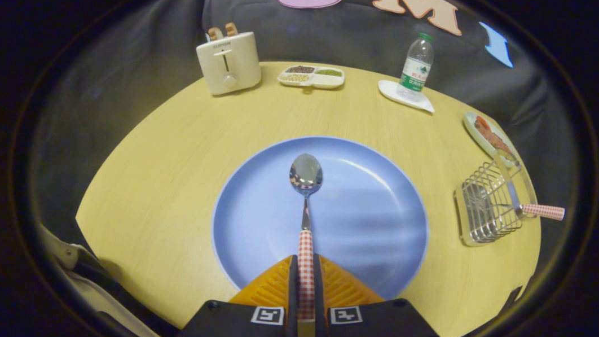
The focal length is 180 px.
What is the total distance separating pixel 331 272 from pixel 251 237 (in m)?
0.090

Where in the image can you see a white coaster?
(391, 93)

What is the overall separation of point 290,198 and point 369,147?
116 millimetres

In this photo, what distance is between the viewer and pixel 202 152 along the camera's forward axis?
265 millimetres

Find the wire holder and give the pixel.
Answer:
(484, 213)

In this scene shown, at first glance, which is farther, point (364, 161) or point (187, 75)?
point (187, 75)

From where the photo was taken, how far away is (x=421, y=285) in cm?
12.6

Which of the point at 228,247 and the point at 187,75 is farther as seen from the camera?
the point at 187,75

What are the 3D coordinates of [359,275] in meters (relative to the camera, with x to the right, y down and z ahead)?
(0.055, 0.113, 0.138)

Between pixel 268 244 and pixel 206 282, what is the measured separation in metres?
0.091

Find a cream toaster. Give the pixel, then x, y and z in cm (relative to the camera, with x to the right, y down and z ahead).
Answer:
[228, 63], at (-15.2, -25.9, 30.9)

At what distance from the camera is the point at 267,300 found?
0.074m

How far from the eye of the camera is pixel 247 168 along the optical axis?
0.199m

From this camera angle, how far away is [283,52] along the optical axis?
0.578 meters

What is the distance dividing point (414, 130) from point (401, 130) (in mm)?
33

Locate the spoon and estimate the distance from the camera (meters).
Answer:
[306, 200], 0.192 meters

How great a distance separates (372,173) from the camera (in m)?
0.212

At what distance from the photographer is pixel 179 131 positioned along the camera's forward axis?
0.307 meters

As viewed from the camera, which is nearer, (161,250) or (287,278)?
(287,278)

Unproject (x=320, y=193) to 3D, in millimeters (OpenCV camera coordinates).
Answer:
(23, 31, 201)

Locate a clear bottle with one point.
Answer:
(417,68)

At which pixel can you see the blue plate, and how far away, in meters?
(372, 218), 0.178 meters

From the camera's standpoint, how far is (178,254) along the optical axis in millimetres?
161
